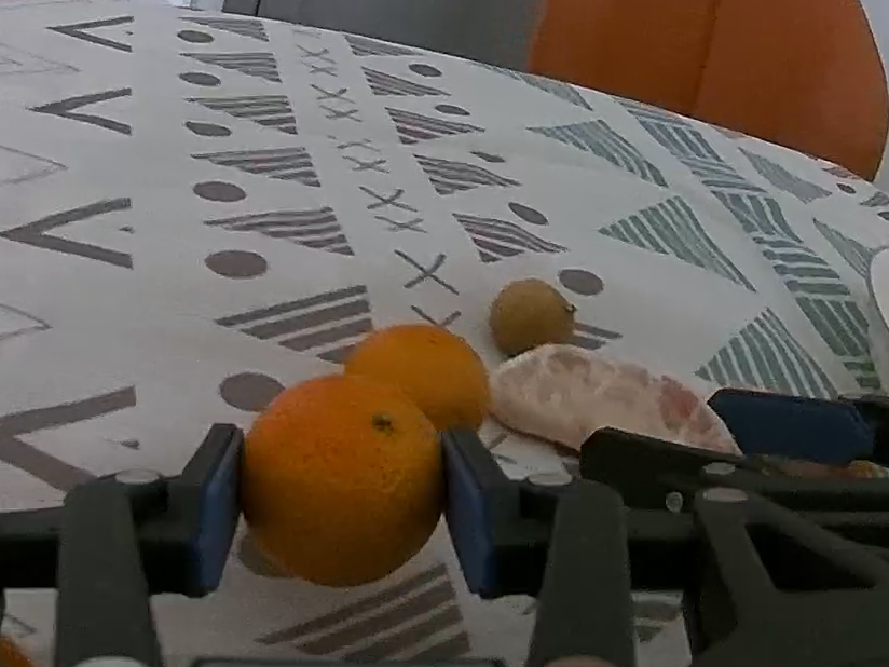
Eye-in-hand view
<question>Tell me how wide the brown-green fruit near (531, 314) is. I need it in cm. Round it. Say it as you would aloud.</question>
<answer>three centimetres</answer>
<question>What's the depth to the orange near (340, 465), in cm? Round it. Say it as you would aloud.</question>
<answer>thirteen centimetres</answer>
